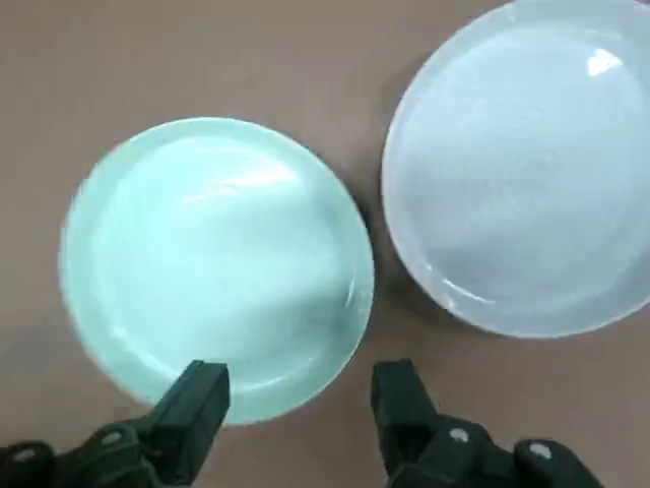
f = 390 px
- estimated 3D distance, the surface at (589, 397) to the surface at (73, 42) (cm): 39.1
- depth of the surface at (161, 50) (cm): 22.8
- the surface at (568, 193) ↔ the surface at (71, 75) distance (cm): 30.5
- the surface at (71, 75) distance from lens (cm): 23.3
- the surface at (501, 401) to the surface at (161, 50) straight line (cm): 30.6
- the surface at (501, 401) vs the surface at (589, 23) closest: surface at (589, 23)
